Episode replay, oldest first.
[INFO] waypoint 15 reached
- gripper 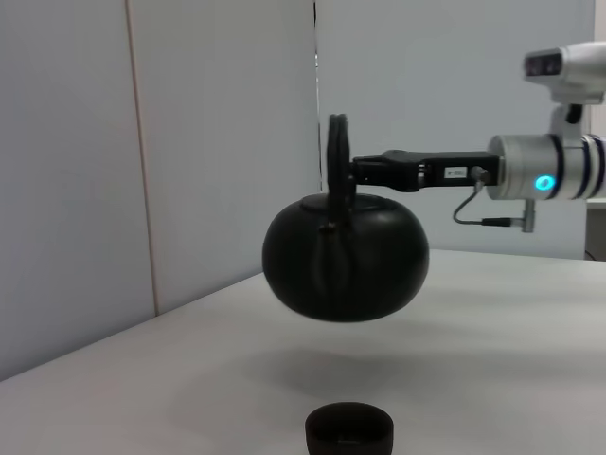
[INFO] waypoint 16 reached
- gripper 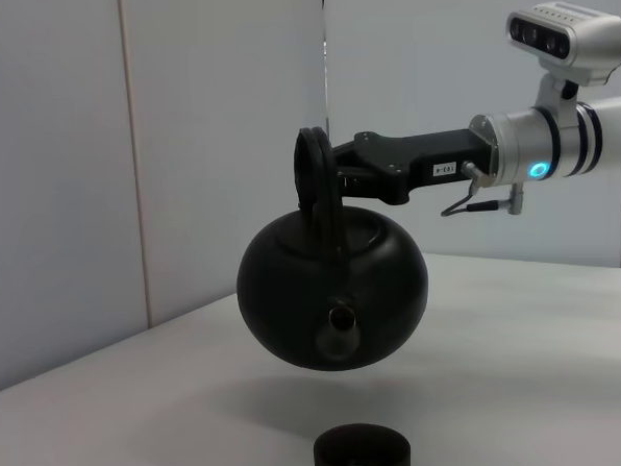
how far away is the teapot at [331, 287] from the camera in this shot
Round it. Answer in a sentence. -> I'd say 37 cm.
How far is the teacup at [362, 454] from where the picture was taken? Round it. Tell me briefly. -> 35 cm.
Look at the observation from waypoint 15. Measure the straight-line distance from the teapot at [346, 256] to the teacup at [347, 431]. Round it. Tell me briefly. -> About 11 cm.
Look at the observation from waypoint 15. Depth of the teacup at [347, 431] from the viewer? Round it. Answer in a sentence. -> It's roughly 35 cm from the lens.
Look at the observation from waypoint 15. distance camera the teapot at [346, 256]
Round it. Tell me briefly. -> 39 cm or so.
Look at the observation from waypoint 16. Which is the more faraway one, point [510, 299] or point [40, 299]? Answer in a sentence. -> Point [510, 299] sits farther back.
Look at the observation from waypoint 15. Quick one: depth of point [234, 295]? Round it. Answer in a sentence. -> It's roughly 71 cm from the lens.
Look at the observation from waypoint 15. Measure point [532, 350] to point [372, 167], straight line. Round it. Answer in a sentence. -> I'd say 21 cm.
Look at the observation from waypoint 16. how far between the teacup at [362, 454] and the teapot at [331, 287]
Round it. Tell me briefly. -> Roughly 9 cm.
